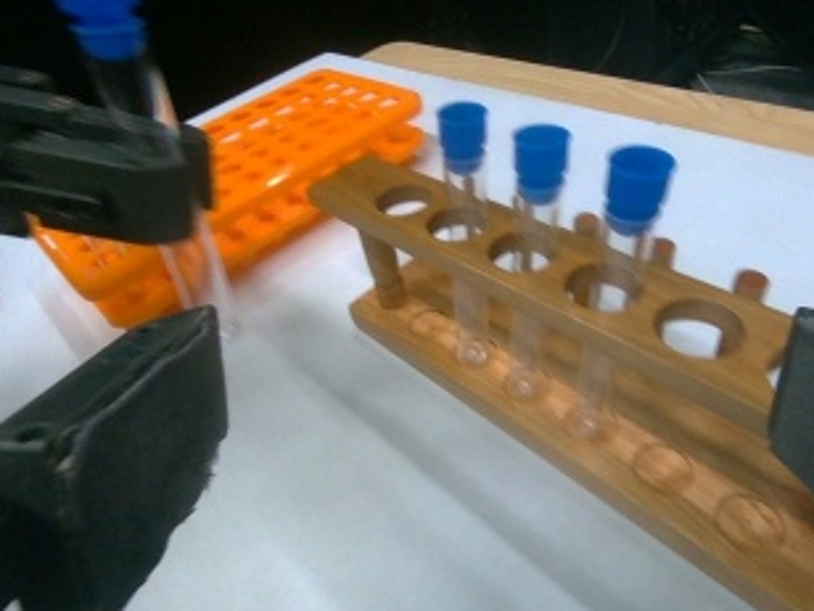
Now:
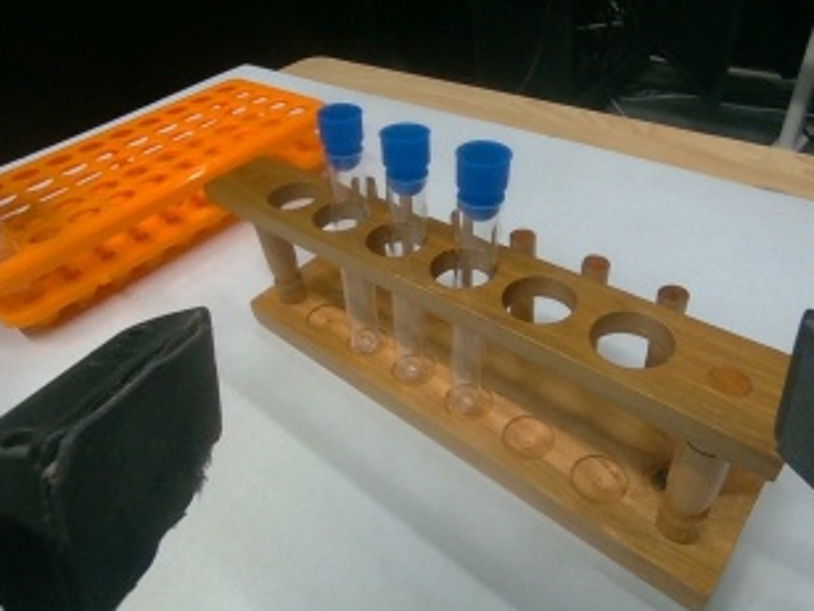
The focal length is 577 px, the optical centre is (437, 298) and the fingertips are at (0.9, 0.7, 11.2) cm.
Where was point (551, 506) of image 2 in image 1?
[692, 550]
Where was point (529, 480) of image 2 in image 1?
[666, 518]
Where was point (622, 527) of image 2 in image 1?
[782, 584]
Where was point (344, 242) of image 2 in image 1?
[457, 249]
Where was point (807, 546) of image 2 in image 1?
out of view
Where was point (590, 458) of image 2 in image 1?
[737, 498]
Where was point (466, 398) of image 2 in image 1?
[588, 420]
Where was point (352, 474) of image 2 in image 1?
[463, 497]
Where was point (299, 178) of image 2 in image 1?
[408, 180]
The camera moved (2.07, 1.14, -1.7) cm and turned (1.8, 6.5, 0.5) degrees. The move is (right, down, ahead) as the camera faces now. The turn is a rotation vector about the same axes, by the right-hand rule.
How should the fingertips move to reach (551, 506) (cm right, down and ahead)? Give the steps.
Same point in image 1: (692, 550)
Lens distortion: small
With the camera's turn undone = (692, 550) rotated by (-1.8, -6.5, -0.5) degrees = (622, 559)
Disparity in x = 622 - 551 = 71 px
Pixels from centre = 622 - 437 = 185 px
Depth = (focal length * move right - pixels from centre * move ahead) / disparity = (577 * 2.07 - 185 * (-1.7)) / 71 = (1194.39 - (-314.5)) / 71 = 1508.89 / 71 = 21.3 cm
Right of the camera = (x - centre x) * depth / focal length = (551 - 437) * 21.3 / 577 = 4.2 cm
Down from the camera = (y - centre y) * depth / focal length = (506 - 298) * 21.3 / 577 = 7.7 cm
Offset = (right, down, depth) - fingertips = (4.2, 7.7, 21.3) - (0.9, 0.7, 11.2) = (3.3, 7.0, 10.1) cm
Is that point where the fingertips would close? no
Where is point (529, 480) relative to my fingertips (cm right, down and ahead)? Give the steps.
Same point in image 1: (666, 518)
Lens distortion: small
With the camera's turn undone = (666, 518) rotated by (-1.8, -6.5, -0.5) degrees = (597, 529)
Disparity in x = 597 - 529 = 68 px
Pixels from centre = 597 - 437 = 160 px
Depth = (focal length * move right - pixels from centre * move ahead) / disparity = (577 * 2.07 - 160 * (-1.7)) / 68 = (1194.39 - (-272)) / 68 = 1466.39 / 68 = 21.6 cm
Right of the camera = (x - centre x) * depth / focal length = (529 - 437) * 21.6 / 577 = 3.4 cm
Down from the camera = (y - centre y) * depth / focal length = (480 - 298) * 21.6 / 577 = 6.8 cm
Offset = (right, down, depth) - fingertips = (3.4, 6.8, 21.6) - (0.9, 0.7, 11.2) = (2.5, 6.1, 10.4) cm
Is that point where the fingertips would close? no
